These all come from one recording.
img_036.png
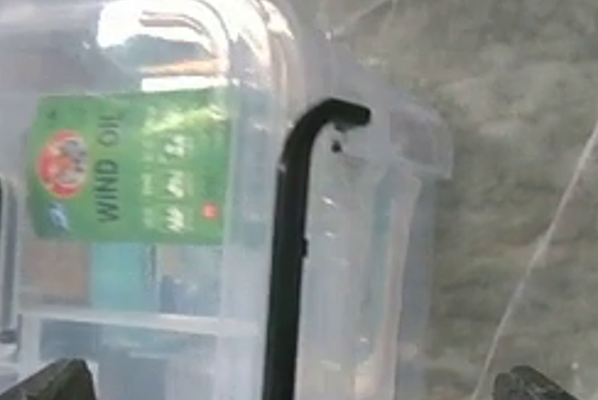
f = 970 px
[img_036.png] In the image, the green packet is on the left.
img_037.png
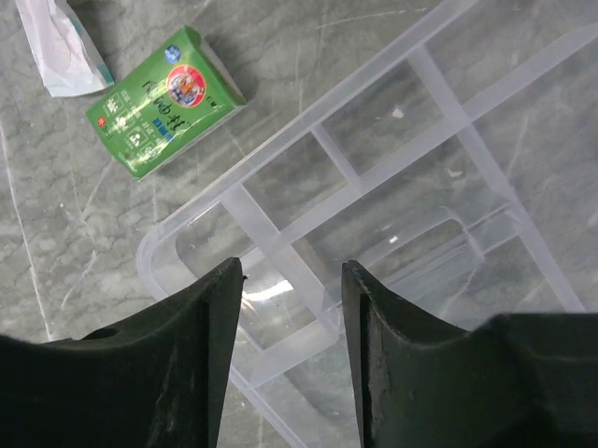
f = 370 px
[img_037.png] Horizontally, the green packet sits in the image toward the left.
